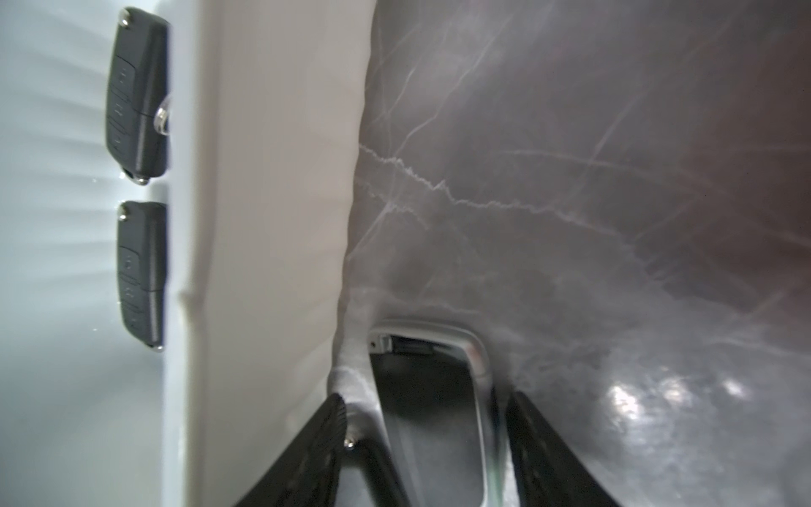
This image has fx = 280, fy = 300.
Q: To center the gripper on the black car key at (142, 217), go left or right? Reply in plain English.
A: To bring the tool in line with the black car key at (142, 217), nudge it left.
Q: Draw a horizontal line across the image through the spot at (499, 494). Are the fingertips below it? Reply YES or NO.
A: NO.
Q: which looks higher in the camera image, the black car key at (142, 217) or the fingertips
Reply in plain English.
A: The black car key at (142, 217) is higher in the camera image.
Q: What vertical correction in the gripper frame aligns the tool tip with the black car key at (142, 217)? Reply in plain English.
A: The gripper's vertical error to the black car key at (142, 217), expressed in its own frame, is 42 mm up.
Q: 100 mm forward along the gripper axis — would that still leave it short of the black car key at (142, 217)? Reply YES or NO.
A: NO
